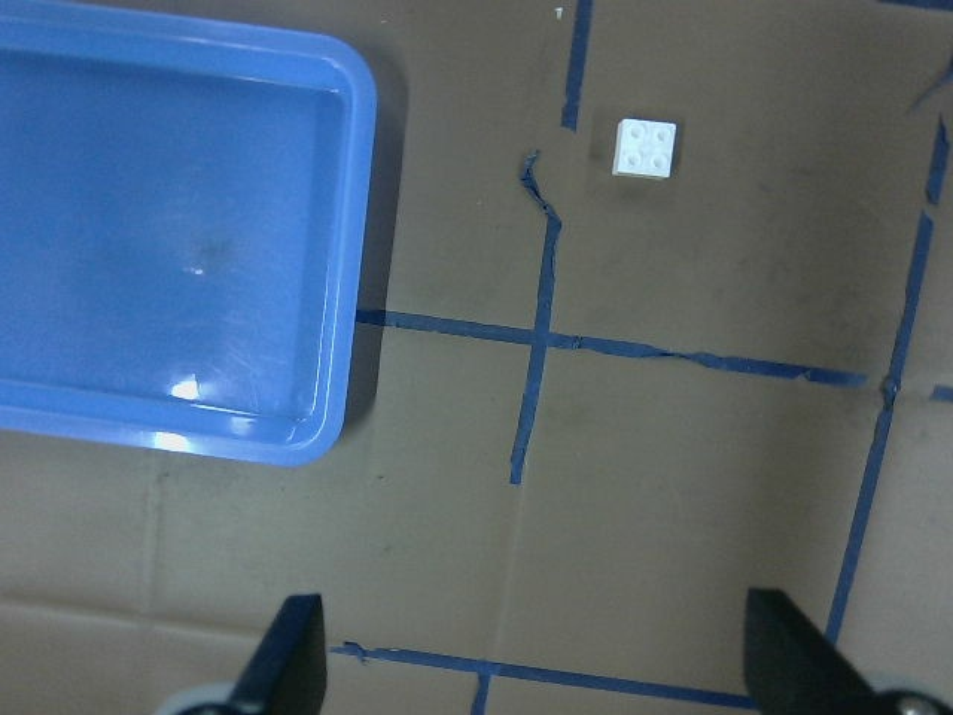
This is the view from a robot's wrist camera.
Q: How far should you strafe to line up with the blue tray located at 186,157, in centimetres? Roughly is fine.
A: left by 20 centimetres
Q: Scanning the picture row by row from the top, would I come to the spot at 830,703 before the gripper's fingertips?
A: no
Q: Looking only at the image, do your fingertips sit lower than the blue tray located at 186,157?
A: yes
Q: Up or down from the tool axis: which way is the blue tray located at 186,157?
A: up
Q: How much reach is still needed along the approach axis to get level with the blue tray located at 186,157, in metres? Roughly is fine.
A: 0.30 metres
